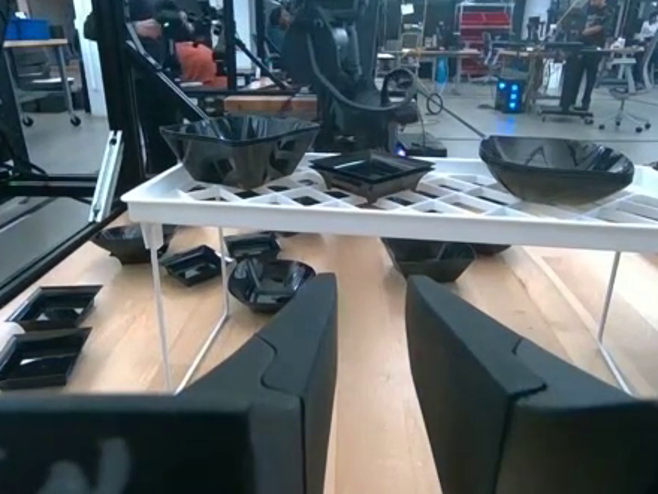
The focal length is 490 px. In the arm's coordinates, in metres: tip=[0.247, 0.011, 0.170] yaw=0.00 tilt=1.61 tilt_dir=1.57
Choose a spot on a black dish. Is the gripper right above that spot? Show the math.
Black dish: pixel (554, 171)
Where the gripper would land: below the picture
Gap right in the picture ≈ 0.116 m
Gap up in the picture ≈ 0.174 m
Picture right, in the arm's axes = (cos(yaw), sin(yaw)) = (cos(0.00), sin(0.00)) = (1.000, 0.000)
Picture up, in the arm's axes = (-sin(yaw), cos(yaw)) = (0.000, 1.000)
Move = gap right · picture right + gap up · picture up = 0.116 · (1.000, 0.000) + 0.174 · (0.000, 1.000) = (0.116, 0.174) m
Target = tip + move = (0.247, 0.011) + (0.116, 0.174) = (0.363, 0.185) m
Distance to move = √(0.116² + 0.174²) = 0.209 m
Lined up (within 0.02 m)? 0.209 ≥ 0.02, so no
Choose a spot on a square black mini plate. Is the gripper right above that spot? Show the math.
Square black mini plate: pixel (57, 306)
Where the gripper would land: below the picture
Gap right in the picture ≈ -0.264 m
Gap up in the picture ≈ 0.305 m
Picture right, in the arm's axes = (cos(yaw), sin(yaw)) = (cos(0.00), sin(0.00)) = (1.000, 0.000)
Picture up, in the arm's axes = (-sin(yaw), cos(yaw)) = (0.000, 1.000)
Move = gap right · picture right + gap up · picture up = -0.264 · (1.000, 0.000) + 0.305 · (0.000, 1.000) = (-0.264, 0.305) m
Target = tip + move = (0.247, 0.011) + (-0.264, 0.305) = (-0.017, 0.316) m
Distance to move = √((-0.264)² + 0.305²) = 0.403 m
Lined up (within 0.02 m)? 0.403 ≥ 0.02, so no
